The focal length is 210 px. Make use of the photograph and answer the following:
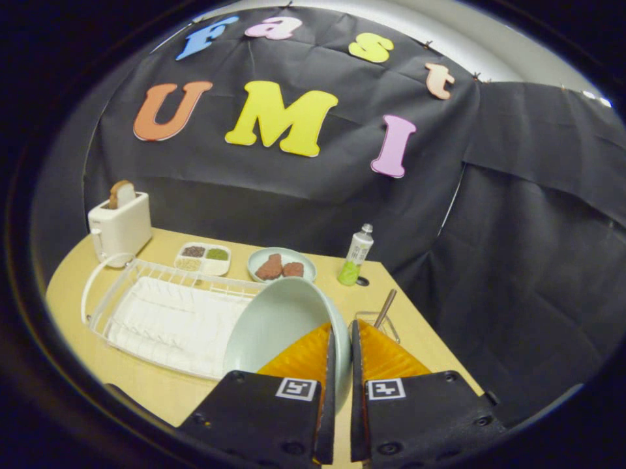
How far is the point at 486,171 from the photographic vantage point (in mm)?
653

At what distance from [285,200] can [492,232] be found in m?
0.843

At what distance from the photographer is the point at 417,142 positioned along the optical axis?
2.381ft

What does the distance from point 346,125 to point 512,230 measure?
789mm

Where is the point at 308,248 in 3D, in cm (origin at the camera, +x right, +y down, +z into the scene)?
(-2.1, 6.5, 85.5)

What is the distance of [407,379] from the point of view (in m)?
0.057

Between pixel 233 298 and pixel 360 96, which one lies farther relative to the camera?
pixel 360 96

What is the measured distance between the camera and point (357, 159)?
73.1 cm

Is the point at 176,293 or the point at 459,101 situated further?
the point at 459,101

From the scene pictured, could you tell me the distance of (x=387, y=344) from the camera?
0.324 feet

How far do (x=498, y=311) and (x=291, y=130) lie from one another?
1.100m

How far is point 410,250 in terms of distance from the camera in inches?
37.12

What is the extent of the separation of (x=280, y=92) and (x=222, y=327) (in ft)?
2.657

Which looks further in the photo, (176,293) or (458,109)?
(458,109)

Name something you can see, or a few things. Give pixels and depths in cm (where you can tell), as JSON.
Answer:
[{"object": "pale green plate", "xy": [276, 325]}, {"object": "white dish rack", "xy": [139, 305]}, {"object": "bottle", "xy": [356, 256], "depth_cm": 57.9}, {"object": "toaster", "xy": [120, 227]}, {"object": "wire basket", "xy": [377, 323]}, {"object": "bowl", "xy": [281, 264], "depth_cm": 64.0}]

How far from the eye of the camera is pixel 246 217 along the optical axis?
76.1cm

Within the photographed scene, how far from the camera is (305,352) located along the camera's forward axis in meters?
0.099

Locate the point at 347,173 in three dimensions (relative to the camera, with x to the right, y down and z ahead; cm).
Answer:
(12.2, -26.3, 75.0)
